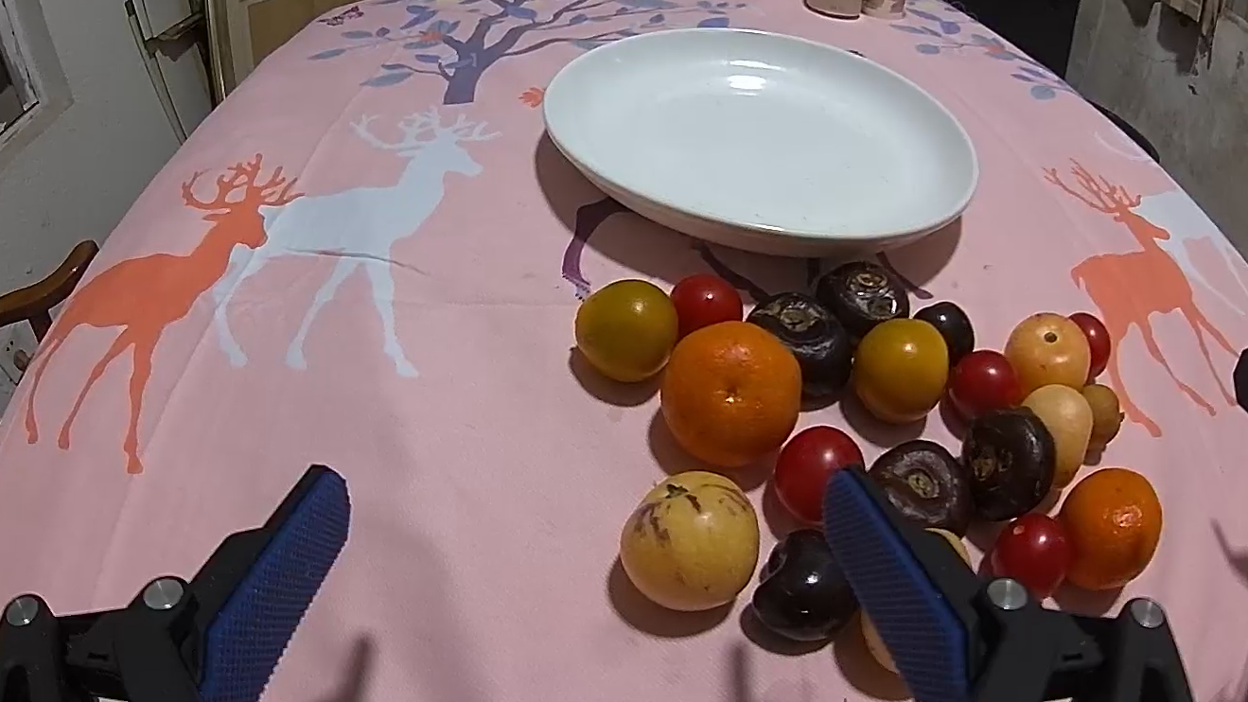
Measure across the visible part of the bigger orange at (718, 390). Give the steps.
True size ≈ 4.5 cm
Endpoints: (663, 378), (799, 409)
Apparent size = √((799 - 663)² + (409 - 378)²) = 139 px
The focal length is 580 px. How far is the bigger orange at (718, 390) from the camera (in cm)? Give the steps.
Depth = focal length · true size / apparent size = 580 · 4.5 / 139 = 18.8 cm
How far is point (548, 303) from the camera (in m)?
0.25
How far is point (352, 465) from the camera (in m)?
0.19
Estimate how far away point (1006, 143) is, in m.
0.35
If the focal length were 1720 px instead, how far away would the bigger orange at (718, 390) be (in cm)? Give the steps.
Depth = focal length · true size / apparent size = 1720 · 4.5 / 139 = 55.7 cm
